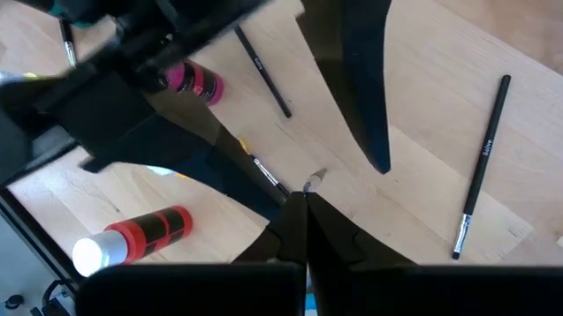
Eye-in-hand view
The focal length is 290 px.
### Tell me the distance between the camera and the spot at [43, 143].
7.8 centimetres

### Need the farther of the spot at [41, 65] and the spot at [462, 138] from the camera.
the spot at [41, 65]

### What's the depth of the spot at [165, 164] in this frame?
9.2 centimetres

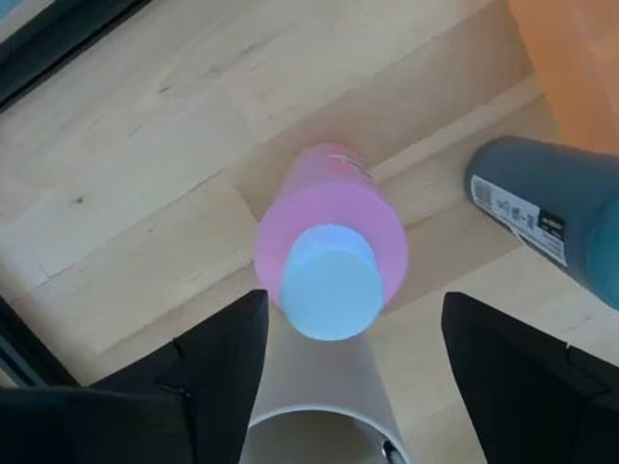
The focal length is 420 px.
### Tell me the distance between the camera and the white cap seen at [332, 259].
10.3 centimetres

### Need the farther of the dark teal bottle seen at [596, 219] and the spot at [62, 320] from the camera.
the spot at [62, 320]

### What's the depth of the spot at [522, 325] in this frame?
8.4 centimetres

